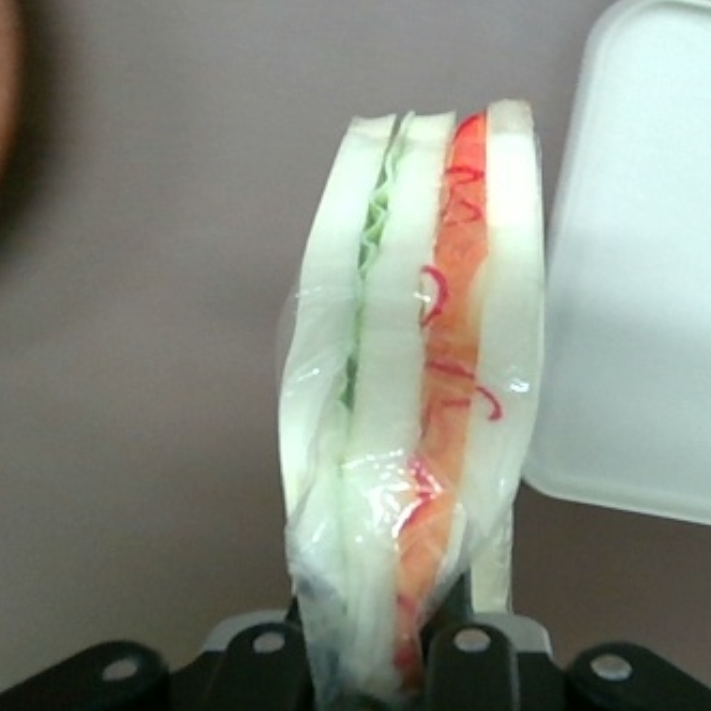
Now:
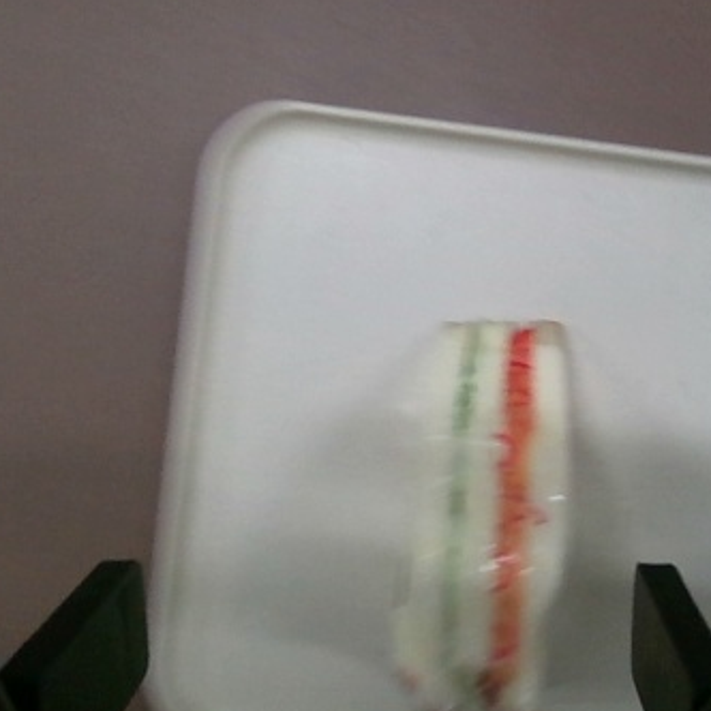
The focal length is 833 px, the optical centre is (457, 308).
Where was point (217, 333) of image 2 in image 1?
[575, 178]
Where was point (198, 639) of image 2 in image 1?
[539, 418]
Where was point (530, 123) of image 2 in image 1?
out of view
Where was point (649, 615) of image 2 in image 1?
on the gripper
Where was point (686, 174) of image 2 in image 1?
out of view
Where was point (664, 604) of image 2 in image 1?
on the gripper
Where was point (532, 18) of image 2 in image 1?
out of view
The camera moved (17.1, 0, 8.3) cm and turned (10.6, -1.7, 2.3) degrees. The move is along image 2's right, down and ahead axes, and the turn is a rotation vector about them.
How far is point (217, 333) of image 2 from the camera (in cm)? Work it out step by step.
Same point in image 1: (575, 178)
Lens distortion: small
Without the rotation = (575, 178) rotated by (-10.6, 1.7, -2.3) degrees = (597, 328)
Parallax in x = 597 - 217 = 380 px
Pixels from centre = 597 - 457 = 140 px
Depth = (focal length · move right - pixels from centre · move ahead) / parallax = (833 · 17.1 - 140 · 8.3) / 380 = (14244.3 - 1162) / 380 = 13082.3 / 380 = 34.4 cm
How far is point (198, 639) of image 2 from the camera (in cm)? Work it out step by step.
Same point in image 1: (539, 418)
Lens distortion: small
Without the rotation = (539, 418) rotated by (-10.6, 1.7, -2.3) degrees = (576, 577)
Parallax in x = 576 - 198 = 378 px
Pixels from centre = 576 - 457 = 119 px
Depth = (focal length · move right - pixels from centre · move ahead) / parallax = (833 · 17.1 - 119 · 8.3) / 378 = (14244.3 - 987.7) / 378 = 13256.6 / 378 = 35.1 cm
